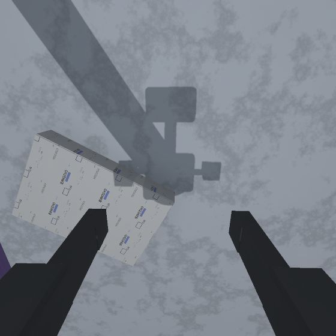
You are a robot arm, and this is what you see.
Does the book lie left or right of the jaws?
left
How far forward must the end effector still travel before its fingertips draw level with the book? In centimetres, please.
11.2 cm
